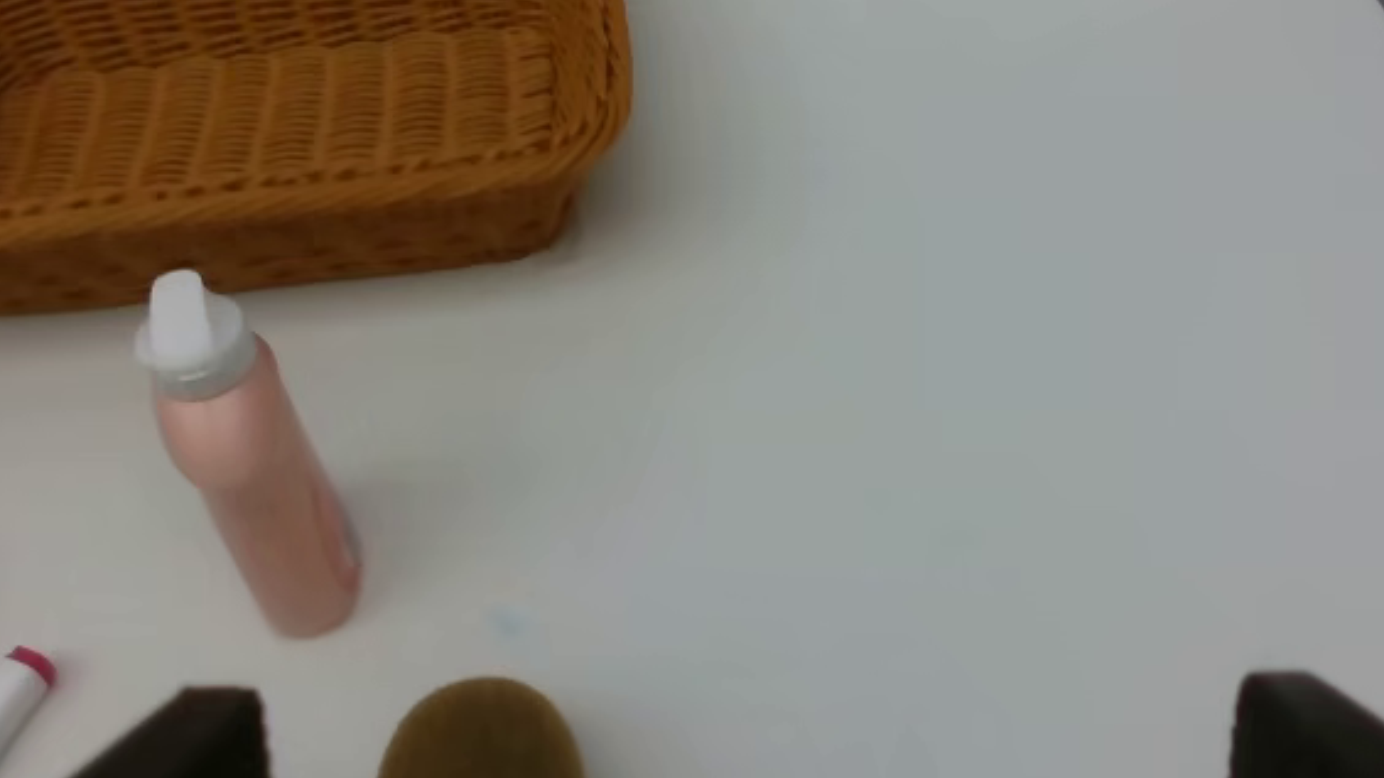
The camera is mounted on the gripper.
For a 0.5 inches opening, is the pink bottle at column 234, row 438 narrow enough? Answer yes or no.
no
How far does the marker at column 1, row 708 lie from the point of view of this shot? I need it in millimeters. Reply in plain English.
The camera is separated from the marker at column 1, row 708 by 427 millimeters.
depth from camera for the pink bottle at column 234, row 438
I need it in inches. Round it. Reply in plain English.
The depth of the pink bottle at column 234, row 438 is 15 inches.
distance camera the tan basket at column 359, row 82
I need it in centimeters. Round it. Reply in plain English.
The distance from the camera to the tan basket at column 359, row 82 is 62 centimeters.
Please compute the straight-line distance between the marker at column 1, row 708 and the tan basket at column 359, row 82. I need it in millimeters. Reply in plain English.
From the marker at column 1, row 708 to the tan basket at column 359, row 82 it is 298 millimeters.
